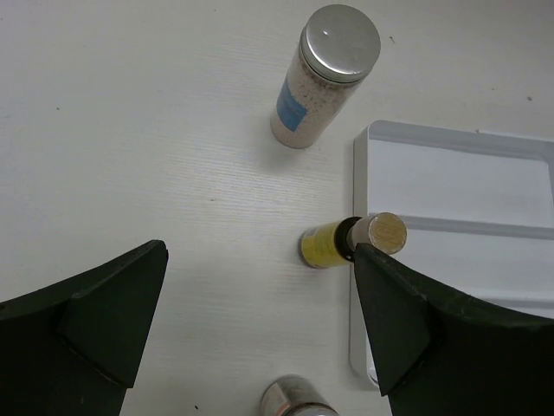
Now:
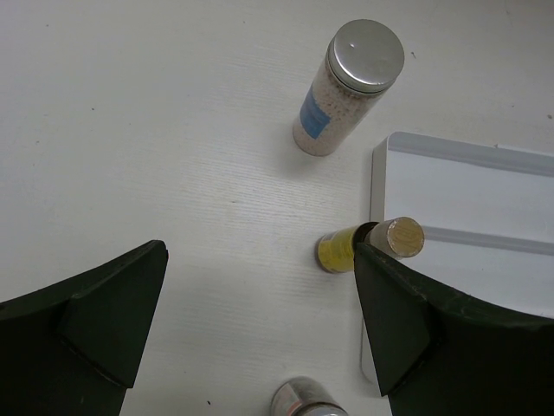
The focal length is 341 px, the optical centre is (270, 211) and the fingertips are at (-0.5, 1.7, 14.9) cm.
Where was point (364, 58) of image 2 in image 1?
[338, 46]
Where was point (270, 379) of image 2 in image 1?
[258, 379]
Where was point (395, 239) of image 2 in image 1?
[376, 236]
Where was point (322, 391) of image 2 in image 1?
[311, 389]
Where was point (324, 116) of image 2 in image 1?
[300, 108]
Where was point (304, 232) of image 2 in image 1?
[286, 228]
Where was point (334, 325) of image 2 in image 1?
[321, 321]
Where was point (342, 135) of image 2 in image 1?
[320, 127]
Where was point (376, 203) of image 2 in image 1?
[359, 195]
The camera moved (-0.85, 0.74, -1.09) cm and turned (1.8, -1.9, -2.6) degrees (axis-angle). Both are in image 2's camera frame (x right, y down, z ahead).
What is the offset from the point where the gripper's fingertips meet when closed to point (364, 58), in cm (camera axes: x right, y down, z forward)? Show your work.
Same point in image 1: (338, 46)
Lens distortion: small
Without the rotation = (338, 46) rotated by (-1.8, 1.9, 2.6) degrees = (356, 61)
Parallax in x = 356 − 364 = -8 px, too small to triangulate
Depth ≈ 25.1 cm
Right of the camera = (x − centre x) × depth / focal length = (364 − 270) × 25.1 / 341 = 6.9 cm
Down from the camera = (y − centre y) × depth / focal length = (58 − 211) × 25.1 / 341 = -11.3 cm
From the fingertips = (right, down, depth) − fingertips = (6.9, -11.3, 25.1) − (-0.5, 1.7, 14.9) = (7.4, -13.0, 10.2) cm
Between the fingers? no
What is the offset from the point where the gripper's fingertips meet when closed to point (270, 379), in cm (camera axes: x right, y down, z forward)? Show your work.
Same point in image 1: (258, 379)
Lens distortion: small
Without the rotation = (258, 379) rotated by (-1.8, 1.9, 2.6) degrees = (261, 392)
Parallax in y = 392 − 379 = 13 px
Pixels from centre = 392 − 211 = 181 px
Depth = (focal length × move down − pixels from centre × move ahead) / parallax = (341 × 0.74 − 181 × (-1.09)) / 13 = (252.34 − (-197.29)) / 13 = 449.63 / 13 = 34.6 cm
Right of the camera = (x − centre x) × depth / focal length = (270 − 270) × 34.6 / 341 = 0.0 cm
Down from the camera = (y − centre y) × depth / focal length = (379 − 211) × 34.6 / 341 = 17.0 cm
From the fingertips = (right, down, depth) − fingertips = (0.0, 17.0, 34.6) − (-0.5, 1.7, 14.9) = (0.5, 15.3, 19.7) cm
Between the fingers? no
